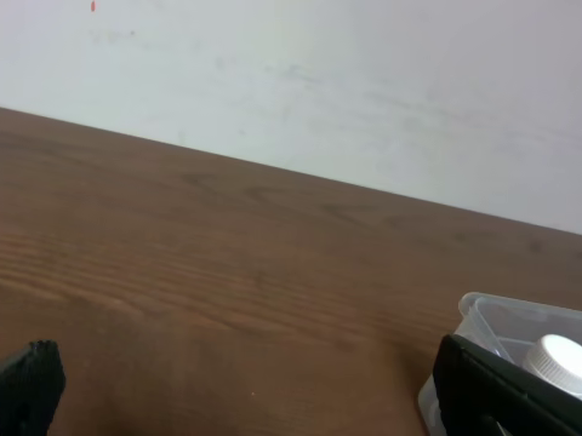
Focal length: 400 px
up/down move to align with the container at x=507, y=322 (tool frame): Down: 11.8 centimeters
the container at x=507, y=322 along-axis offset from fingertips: 14.7 centimeters
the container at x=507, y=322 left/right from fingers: Right: 19.2 centimeters
